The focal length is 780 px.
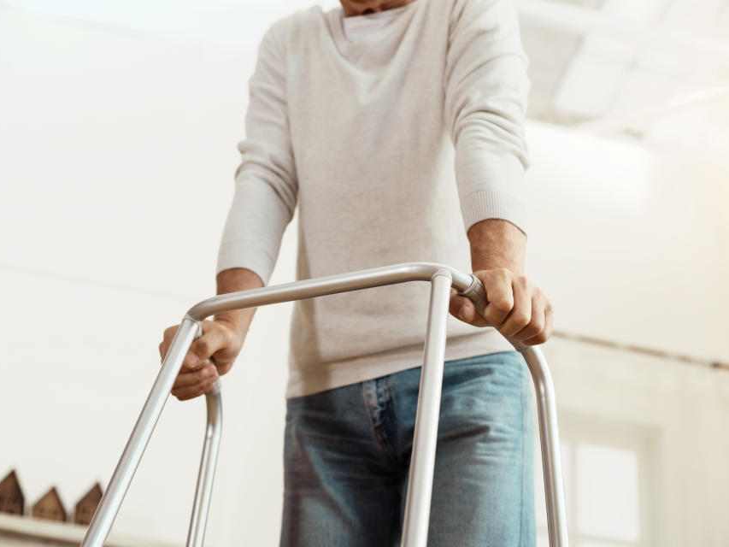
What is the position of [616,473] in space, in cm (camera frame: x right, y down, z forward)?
(92, 73, 285)

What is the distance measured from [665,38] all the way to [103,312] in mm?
2435

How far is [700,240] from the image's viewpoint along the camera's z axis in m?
3.22

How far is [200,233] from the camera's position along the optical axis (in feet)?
8.94

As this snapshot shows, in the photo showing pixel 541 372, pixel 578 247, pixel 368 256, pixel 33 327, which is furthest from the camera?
pixel 578 247

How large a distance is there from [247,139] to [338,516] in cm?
57

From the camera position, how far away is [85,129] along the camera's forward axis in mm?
2856

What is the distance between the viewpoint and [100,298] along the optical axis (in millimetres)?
2575

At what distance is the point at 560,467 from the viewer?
0.74m

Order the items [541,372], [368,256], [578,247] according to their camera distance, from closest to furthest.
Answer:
[541,372] < [368,256] < [578,247]

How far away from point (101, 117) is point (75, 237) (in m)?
0.51

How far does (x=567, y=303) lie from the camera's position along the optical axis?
3.03 m

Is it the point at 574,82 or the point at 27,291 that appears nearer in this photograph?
the point at 27,291

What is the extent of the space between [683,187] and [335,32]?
253 cm

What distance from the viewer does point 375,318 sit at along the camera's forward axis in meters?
0.95

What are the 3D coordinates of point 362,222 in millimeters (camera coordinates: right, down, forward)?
(-2, -66, 1011)

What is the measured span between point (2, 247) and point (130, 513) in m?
0.99

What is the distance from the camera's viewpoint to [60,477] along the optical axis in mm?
2332

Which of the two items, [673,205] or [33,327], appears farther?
[673,205]

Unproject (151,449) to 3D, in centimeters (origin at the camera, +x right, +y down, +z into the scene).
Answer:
(-64, 53, 237)

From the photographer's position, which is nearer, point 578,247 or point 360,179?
point 360,179

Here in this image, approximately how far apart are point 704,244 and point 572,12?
1096 mm

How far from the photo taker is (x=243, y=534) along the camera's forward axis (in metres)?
2.35
